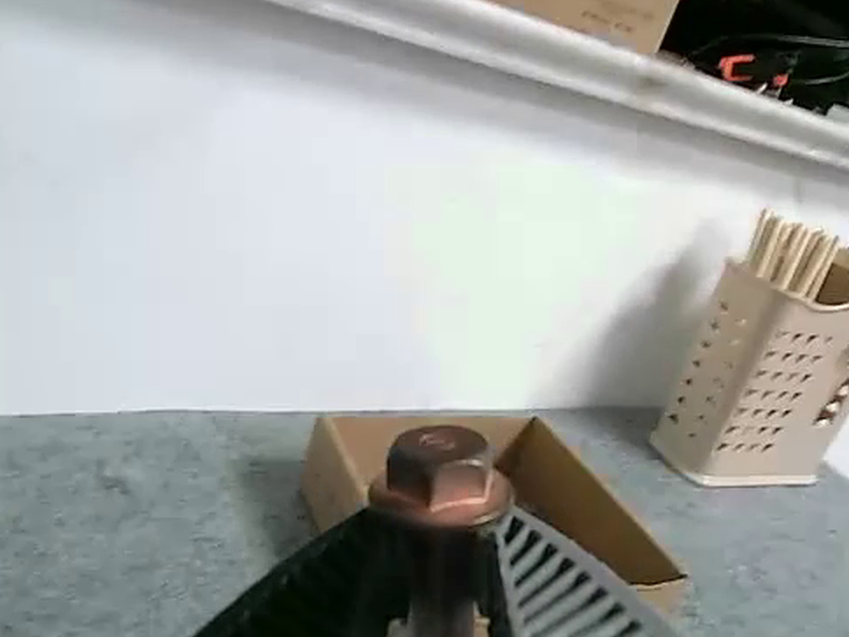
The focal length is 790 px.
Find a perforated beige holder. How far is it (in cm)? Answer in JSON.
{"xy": [784, 381], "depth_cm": 62.2}
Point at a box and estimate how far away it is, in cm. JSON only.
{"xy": [583, 493], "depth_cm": 50.3}
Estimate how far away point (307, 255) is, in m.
0.502
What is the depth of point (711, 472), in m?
0.644
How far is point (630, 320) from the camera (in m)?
0.680
